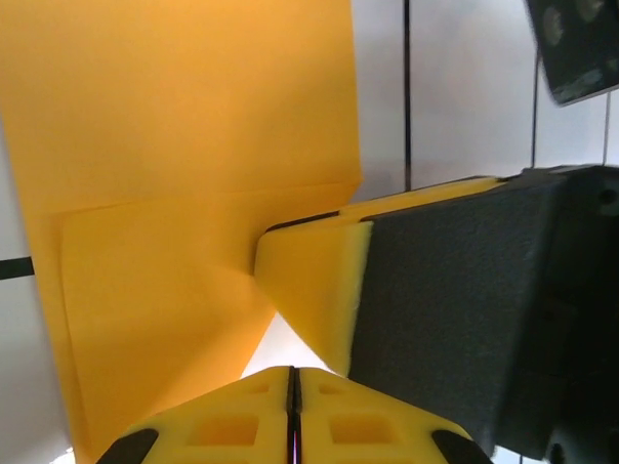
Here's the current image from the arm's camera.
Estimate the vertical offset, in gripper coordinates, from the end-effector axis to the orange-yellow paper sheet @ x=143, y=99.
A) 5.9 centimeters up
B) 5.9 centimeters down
A
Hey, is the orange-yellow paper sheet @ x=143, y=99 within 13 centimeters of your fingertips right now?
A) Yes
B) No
A
